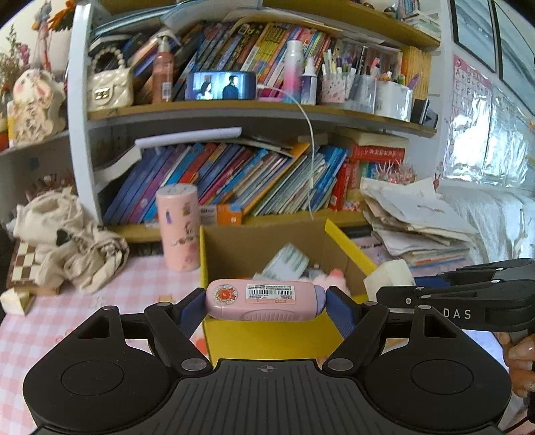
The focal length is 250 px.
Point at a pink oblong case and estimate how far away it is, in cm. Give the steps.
Location: (263, 303)
Opposite edges: (206, 298), (325, 302)
Apparent size = √((325 - 206)² + (302 - 298)²) = 119 px
Actual size ≈ 6.8 cm
Distance = focal length × actual size / apparent size = 250 × 6.8 / 119 = 14.3 cm
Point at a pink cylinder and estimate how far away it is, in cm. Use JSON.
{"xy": [177, 227], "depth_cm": 44.6}
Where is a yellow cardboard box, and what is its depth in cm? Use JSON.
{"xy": [267, 334], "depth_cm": 26.4}
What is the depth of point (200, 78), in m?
0.459
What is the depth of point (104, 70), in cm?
36.6
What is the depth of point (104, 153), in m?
0.550
